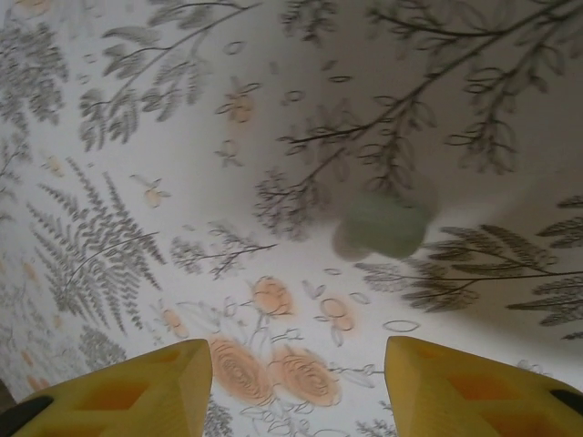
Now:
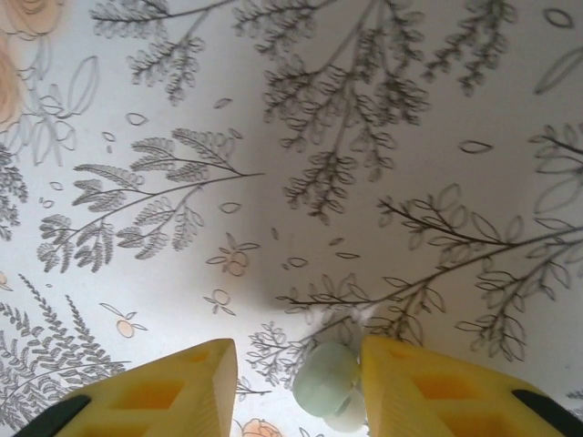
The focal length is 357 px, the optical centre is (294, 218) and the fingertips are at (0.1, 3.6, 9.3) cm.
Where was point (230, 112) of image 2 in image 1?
out of view
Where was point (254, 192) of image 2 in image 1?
[254, 26]
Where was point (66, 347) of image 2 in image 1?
[107, 226]
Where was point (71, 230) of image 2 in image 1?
[104, 103]
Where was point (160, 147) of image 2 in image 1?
out of view
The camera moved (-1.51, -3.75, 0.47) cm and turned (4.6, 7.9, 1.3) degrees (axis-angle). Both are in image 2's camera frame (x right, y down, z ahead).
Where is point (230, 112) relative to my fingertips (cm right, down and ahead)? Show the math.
Match in image 1: out of view, so can't triangulate
Depth ~ 8.8 cm
Right of the camera = (x - centre x) * depth / focal length = (230 - 294) * 8.8 / 357 = -1.6 cm
Down from the camera = (y - centre y) * depth / focal length = (112 - 218) * 8.8 / 357 = -2.6 cm
Offset = (right, down, depth) - fingertips = (-1.6, -2.6, 8.8) - (0.1, 3.6, 9.3) = (-1.7, -6.2, -0.5) cm
If I closed now, would that point be between the fingertips? no
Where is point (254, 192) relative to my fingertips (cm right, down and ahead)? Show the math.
Match in image 1: (254, 26)
Lens distortion: small
Without the rotation = (254, 26) rotated by (-4.6, -7.9, -1.3) degrees = (202, 59)
Disparity in y = 59 - 192 = -133 px
Pixels from centre = 59 - 218 = -159 px
Depth = (focal length * move down - pixels from centre * move ahead) / disparity = (357 * (-3.75) - (-159) * 0.47) / (-133) = (-1338.75 - (-74.73)) / (-133) = -1264.02 / (-133) = 9.5 cm
Right of the camera = (x - centre x) * depth / focal length = (254 - 294) * 9.5 / 357 = -1.1 cm
Down from the camera = (y - centre y) * depth / focal length = (192 - 218) * 9.5 / 357 = -0.7 cm
Offset = (right, down, depth) - fingertips = (-1.1, -0.7, 9.5) - (0.1, 3.6, 9.3) = (-1.2, -4.3, 0.2) cm
If I closed now, would that point be between the fingertips? no
